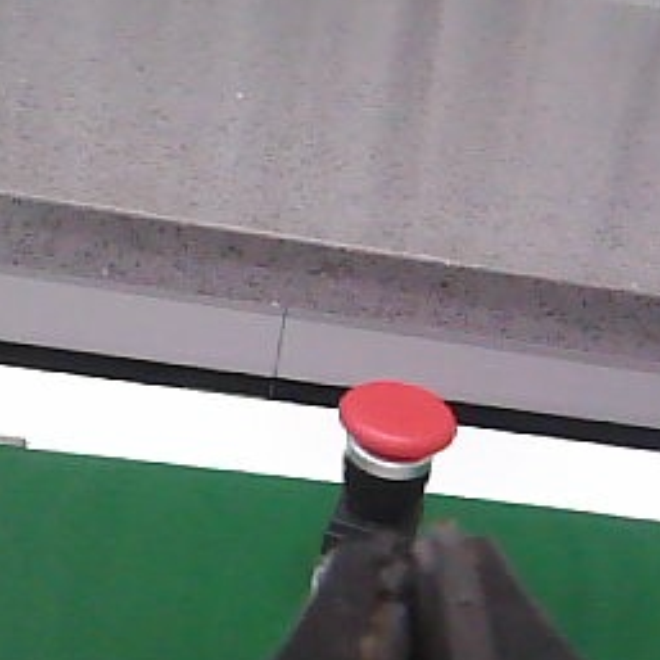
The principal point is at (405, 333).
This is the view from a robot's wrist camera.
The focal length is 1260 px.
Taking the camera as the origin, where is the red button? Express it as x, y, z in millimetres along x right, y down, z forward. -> (-2, 27, 377)
